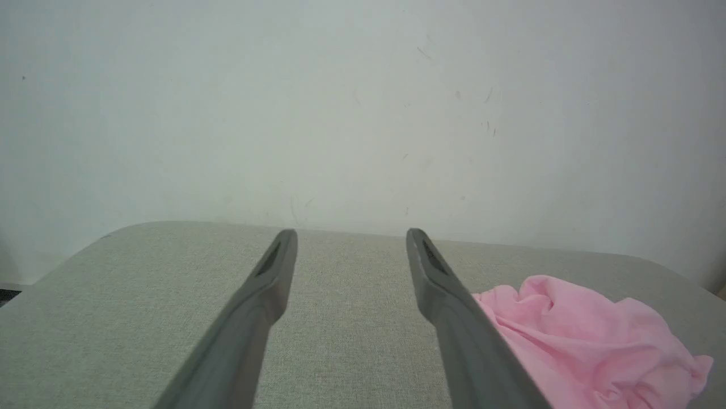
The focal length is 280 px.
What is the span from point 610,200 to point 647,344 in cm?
61.7

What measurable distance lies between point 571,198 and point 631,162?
0.516 feet

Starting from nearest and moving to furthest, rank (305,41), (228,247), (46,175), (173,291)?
(173,291), (228,247), (305,41), (46,175)

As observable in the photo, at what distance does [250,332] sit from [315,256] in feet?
1.132

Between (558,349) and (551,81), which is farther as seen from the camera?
(551,81)

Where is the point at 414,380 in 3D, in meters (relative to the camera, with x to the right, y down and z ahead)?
(0.048, 0.158, 0.240)

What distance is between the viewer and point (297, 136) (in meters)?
0.568

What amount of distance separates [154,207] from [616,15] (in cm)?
102.5

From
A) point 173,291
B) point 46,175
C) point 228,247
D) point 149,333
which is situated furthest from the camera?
point 46,175

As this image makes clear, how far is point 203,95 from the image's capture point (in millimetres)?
528

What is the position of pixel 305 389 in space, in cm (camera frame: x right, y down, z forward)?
(-4.4, 15.6, 22.5)

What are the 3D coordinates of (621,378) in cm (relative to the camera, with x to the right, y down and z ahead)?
(20.3, 14.0, 20.4)

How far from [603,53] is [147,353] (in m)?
0.845

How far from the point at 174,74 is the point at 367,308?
1.761 ft

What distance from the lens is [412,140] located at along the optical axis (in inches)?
22.90

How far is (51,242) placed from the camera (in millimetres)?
636

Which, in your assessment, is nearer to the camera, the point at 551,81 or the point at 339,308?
the point at 339,308

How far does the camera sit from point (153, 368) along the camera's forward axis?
0.228 metres

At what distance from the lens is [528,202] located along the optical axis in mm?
653

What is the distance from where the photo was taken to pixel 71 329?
25.7cm

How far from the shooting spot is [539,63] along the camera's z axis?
0.533m

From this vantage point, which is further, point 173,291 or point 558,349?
point 173,291

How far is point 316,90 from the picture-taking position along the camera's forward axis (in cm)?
53.6
